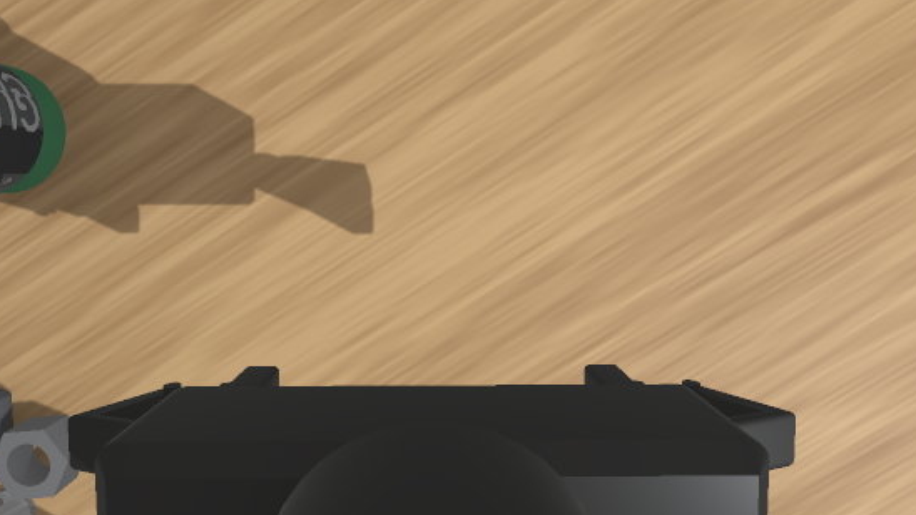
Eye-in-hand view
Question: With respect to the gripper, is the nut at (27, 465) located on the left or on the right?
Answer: left

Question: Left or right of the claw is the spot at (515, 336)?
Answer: right

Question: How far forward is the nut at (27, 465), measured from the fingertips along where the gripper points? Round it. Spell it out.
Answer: nine centimetres

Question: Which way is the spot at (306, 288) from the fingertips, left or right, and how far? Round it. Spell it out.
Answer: left by six centimetres

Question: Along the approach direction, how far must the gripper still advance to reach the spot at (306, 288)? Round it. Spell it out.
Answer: ten centimetres

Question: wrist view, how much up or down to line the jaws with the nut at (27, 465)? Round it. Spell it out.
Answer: down by seven centimetres

